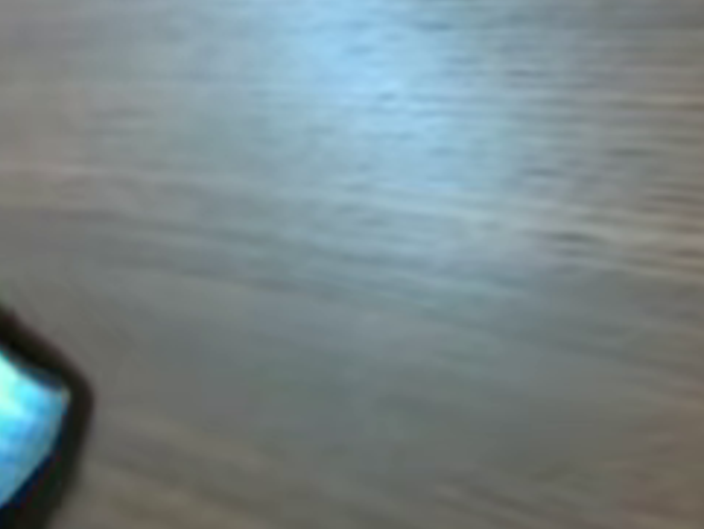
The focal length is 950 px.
Work out how far the surface at (387,24) is from the camera's viewpoint. Round it. Use a full sentence.
=> The surface at (387,24) lies at roughly 23 cm from the camera.
distance from camera to the surface at (235,267)? Round it. Use a full sentence.
=> From the viewpoint of this photo, the surface at (235,267) is 26 cm away.
What's the camera's distance to the surface at (541,241)? Round it. Use a full sentence.
=> Along the camera's viewing axis, the surface at (541,241) is 21 cm out.
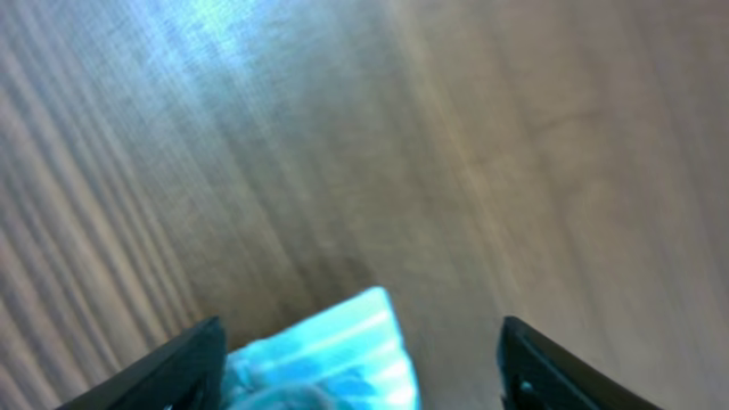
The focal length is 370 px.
Work out how far the surface at (463,301) is from the camera's viewpoint. Round it. Use a full sentence.
=> The surface at (463,301) lies at roughly 18 cm from the camera.
distance from camera to the surface at (598,24)? Round it. Use a full sentence.
=> From the viewpoint of this photo, the surface at (598,24) is 20 cm away.
What's the camera's distance to the surface at (515,363)? Round it. Use a full sentence.
=> Along the camera's viewing axis, the surface at (515,363) is 9 cm out.
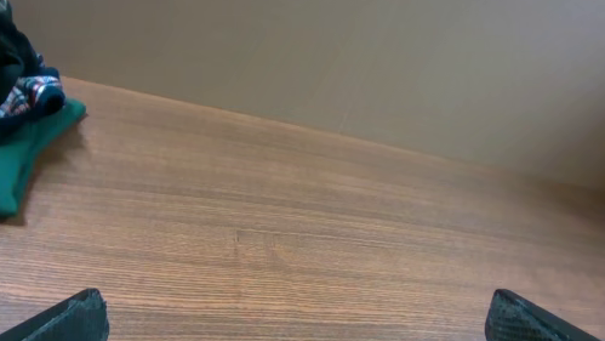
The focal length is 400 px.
Work out how far the surface at (524,100) is from the camera's viewpoint. Round it. Use a full sentence.
=> The surface at (524,100) lies at roughly 70 cm from the camera.
distance from camera to the surface at (603,109)? Round it. Use a full sentence.
=> From the viewpoint of this photo, the surface at (603,109) is 74 cm away.
What's the camera's distance to the surface at (337,293)? Round it. Use a full sentence.
=> Along the camera's viewing axis, the surface at (337,293) is 35 cm out.
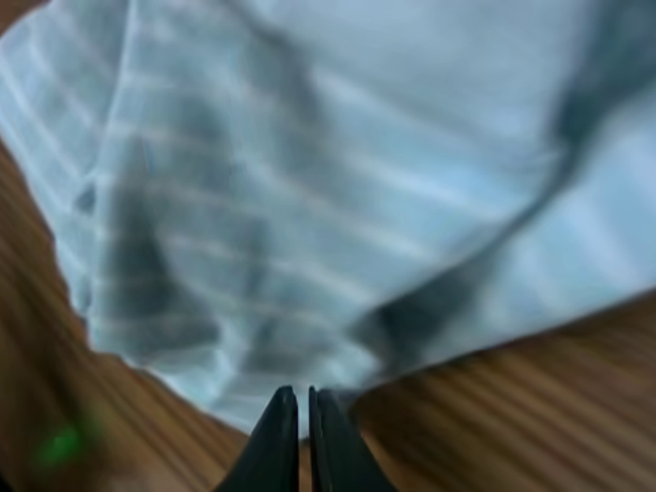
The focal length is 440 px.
Work out how far the surface at (192,324) is from the camera's viewpoint. Round it. Use a full sentence.
=> The surface at (192,324) lies at roughly 9 cm from the camera.
distance from camera to the surface at (316,428)? Round it. Use a full sentence.
=> From the viewpoint of this photo, the surface at (316,428) is 7 cm away.
What's the camera's distance to the surface at (230,194)? Round it. Use a full sentence.
=> Along the camera's viewing axis, the surface at (230,194) is 8 cm out.
